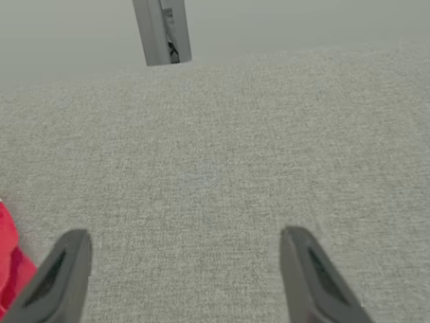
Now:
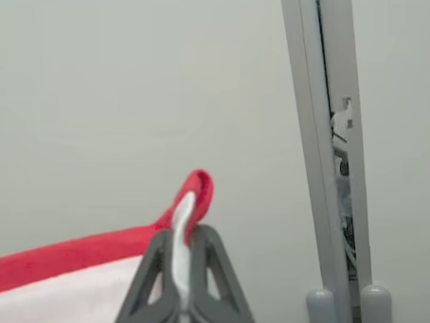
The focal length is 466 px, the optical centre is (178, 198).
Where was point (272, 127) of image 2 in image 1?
out of view
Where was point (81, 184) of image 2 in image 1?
out of view
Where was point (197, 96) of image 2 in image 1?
out of view
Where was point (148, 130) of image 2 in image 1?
out of view
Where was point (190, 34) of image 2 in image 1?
out of view
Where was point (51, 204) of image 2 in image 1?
out of view
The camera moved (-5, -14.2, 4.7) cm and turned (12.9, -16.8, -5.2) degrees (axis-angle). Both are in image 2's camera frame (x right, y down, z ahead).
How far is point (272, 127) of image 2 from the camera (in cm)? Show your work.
Match in image 1: out of view, so can't triangulate
Estimated depth ≈ 57.1 cm
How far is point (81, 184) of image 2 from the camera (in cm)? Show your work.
Match in image 1: out of view, so can't triangulate
Estimated depth ≈ 69.4 cm
